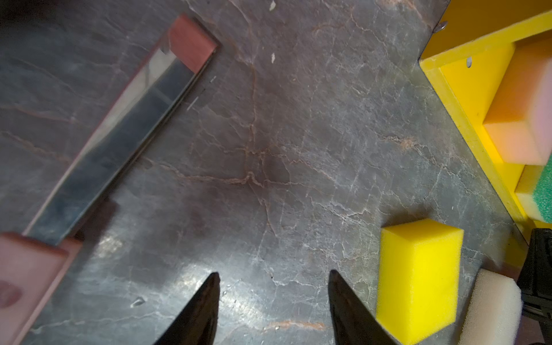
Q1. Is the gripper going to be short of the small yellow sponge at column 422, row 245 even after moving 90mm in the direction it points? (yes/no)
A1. No

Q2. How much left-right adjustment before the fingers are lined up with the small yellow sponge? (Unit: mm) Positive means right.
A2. +119

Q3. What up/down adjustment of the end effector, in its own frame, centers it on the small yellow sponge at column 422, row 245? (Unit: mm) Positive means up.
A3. -30

